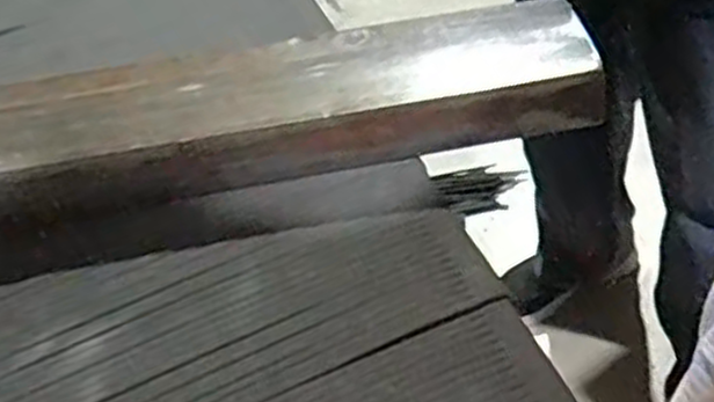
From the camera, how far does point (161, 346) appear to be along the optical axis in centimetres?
44.4

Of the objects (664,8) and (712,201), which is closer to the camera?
(664,8)

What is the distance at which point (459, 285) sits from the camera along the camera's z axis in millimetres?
434

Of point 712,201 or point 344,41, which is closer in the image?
point 344,41

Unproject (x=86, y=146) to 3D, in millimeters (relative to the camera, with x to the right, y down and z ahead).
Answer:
(-137, -28, 495)

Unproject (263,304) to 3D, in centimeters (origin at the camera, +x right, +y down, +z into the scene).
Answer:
(-4.3, 5.1, 44.9)

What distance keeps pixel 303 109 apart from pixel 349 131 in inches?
1.06

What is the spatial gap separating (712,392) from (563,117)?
0.22 meters

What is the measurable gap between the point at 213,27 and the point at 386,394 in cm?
35.5

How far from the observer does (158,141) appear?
49.0 centimetres

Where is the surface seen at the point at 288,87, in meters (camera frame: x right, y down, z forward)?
(-0.035, -0.062, 0.505)

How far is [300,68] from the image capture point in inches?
20.27

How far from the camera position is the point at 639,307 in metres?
1.50

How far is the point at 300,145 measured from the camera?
49.1 centimetres

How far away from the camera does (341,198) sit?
0.49 meters

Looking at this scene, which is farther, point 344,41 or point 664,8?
point 664,8

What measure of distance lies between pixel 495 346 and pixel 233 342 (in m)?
0.12

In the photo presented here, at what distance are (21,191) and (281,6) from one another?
245 mm

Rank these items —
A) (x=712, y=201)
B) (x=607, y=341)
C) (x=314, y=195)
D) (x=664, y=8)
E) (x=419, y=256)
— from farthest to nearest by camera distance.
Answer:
(x=607, y=341)
(x=712, y=201)
(x=664, y=8)
(x=314, y=195)
(x=419, y=256)

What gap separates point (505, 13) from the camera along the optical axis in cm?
52.0

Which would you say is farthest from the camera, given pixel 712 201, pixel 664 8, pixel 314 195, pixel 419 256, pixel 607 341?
pixel 607 341

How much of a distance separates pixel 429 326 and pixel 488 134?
123 mm

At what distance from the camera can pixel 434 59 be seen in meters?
0.51
